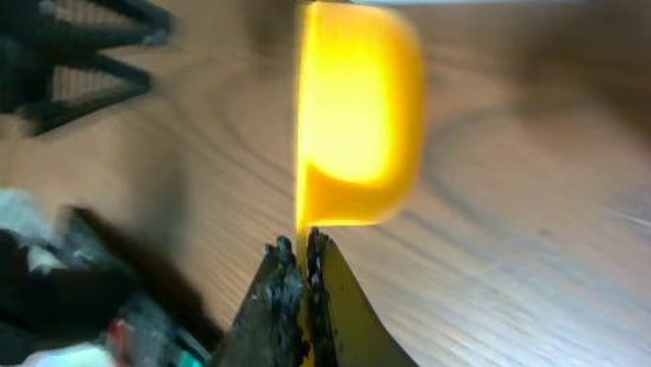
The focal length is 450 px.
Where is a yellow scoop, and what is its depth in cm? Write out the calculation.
Location: (363, 73)
Endpoints: (357, 225), (364, 5)
Size in the image = √((364 - 357)² + (225 - 5)²) = 220 px
Physical size ≈ 5.3 cm
Distance from the camera = focal length · physical size / size in the image = 450 · 5.3 / 220 = 10.8 cm
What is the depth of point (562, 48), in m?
0.202
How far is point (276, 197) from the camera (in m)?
0.313
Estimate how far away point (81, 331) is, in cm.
34.3
